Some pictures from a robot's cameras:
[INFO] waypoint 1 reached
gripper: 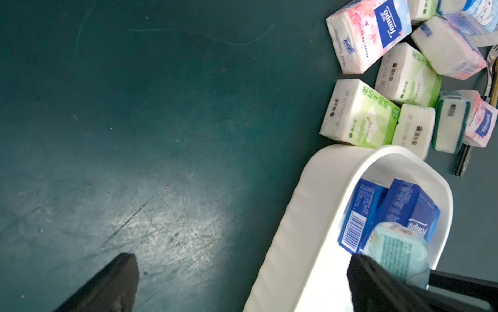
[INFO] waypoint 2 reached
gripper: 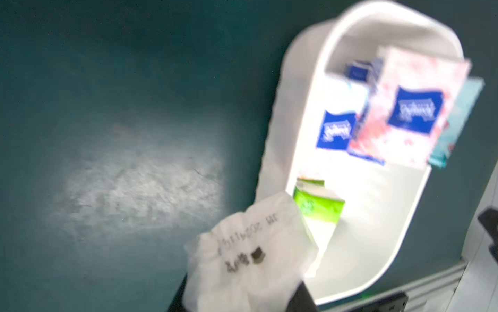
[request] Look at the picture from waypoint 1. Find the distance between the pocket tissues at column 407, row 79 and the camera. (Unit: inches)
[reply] I'd estimate 8.9 inches.
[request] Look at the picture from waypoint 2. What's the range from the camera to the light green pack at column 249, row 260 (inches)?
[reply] Its depth is about 2.9 inches.
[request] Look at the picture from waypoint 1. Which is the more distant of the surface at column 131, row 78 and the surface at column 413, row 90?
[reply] It would be the surface at column 413, row 90.
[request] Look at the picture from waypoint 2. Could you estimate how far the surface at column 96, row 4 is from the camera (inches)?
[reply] About 5.4 inches.
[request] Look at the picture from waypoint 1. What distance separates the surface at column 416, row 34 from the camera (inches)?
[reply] The depth is 9.3 inches.
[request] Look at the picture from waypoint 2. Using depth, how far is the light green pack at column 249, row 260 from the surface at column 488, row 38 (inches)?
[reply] Just about 16.6 inches.
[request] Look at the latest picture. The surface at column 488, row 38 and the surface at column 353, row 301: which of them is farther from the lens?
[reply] The surface at column 353, row 301 is farther.
